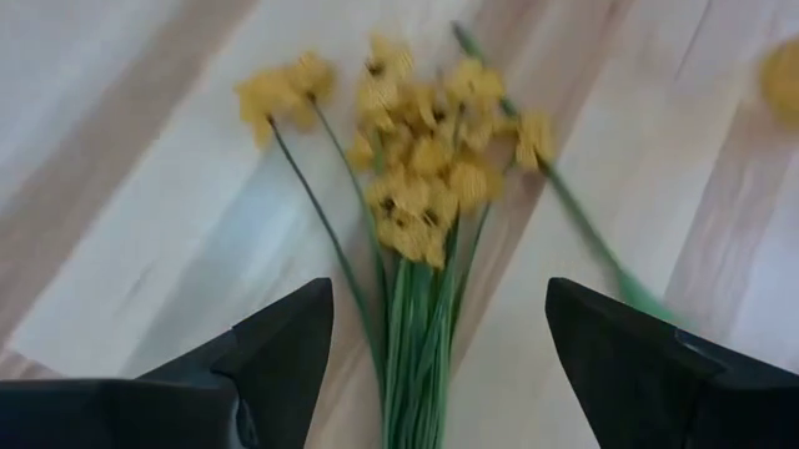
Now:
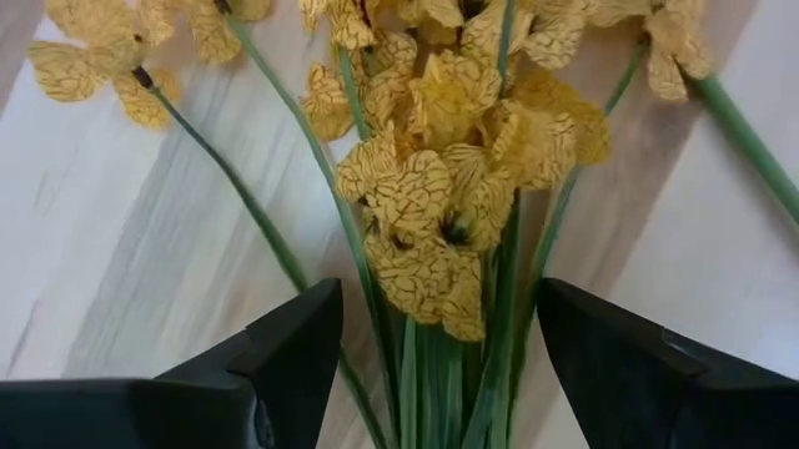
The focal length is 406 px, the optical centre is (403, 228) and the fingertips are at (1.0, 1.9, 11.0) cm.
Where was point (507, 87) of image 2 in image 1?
[455, 158]
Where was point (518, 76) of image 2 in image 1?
[460, 154]
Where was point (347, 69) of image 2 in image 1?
[378, 140]
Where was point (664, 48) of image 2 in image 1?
[528, 142]
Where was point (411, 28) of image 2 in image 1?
[410, 123]
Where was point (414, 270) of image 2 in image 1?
[413, 235]
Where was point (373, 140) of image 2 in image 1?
[390, 173]
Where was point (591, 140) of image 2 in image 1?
[494, 186]
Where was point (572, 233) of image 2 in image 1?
[484, 244]
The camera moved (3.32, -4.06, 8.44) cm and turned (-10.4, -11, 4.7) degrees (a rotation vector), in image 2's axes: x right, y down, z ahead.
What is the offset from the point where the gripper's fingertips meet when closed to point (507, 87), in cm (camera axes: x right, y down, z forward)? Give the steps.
In image 1: (455, 158)
Lens distortion: small
With the camera's turn undone = (455, 158) rotated by (10.4, 11, -4.7) degrees = (533, 66)
Parallax in x = 533 − 507 = 26 px
Pixels from centre = 533 − 403 = 130 px
Depth = (focal length × move right − pixels from centre × move ahead) / parallax = (406 × 3.32 − 130 × 8.44) / 26 = (1347.92 − 1097.2) / 26 = 250.72 / 26 = 9.6 cm
Right of the camera = (x − centre x) × depth / focal length = (507 − 403) × 9.6 / 406 = 2.5 cm
Down from the camera = (y − centre y) × depth / focal length = (87 − 228) × 9.6 / 406 = -3.3 cm
Offset = (right, down, depth) − fingertips = (2.5, -3.3, 9.6) − (1.0, 1.9, 11.0) = (1.5, -5.2, -1.4) cm
Is that point where the fingertips would close? no
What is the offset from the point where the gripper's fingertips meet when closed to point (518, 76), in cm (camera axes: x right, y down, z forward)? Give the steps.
In image 1: (460, 154)
Lens distortion: small
With the camera's turn undone = (460, 154) rotated by (10.4, 11, -4.7) degrees = (538, 60)
Parallax in x = 538 − 518 = 20 px
Pixels from centre = 538 − 403 = 135 px
Depth = (focal length × move right − pixels from centre × move ahead) / parallax = (406 × 3.32 − 135 × 8.44) / 20 = (1347.92 − 1139.4) / 20 = 208.52 / 20 = 10.4 cm
Right of the camera = (x − centre x) × depth / focal length = (518 − 403) × 10.4 / 406 = 2.9 cm
Down from the camera = (y − centre y) × depth / focal length = (76 − 228) × 10.4 / 406 = -3.9 cm
Offset = (right, down, depth) − fingertips = (2.9, -3.9, 10.4) − (1.0, 1.9, 11.0) = (1.9, -5.8, -0.6) cm
Is that point where the fingertips would close? no
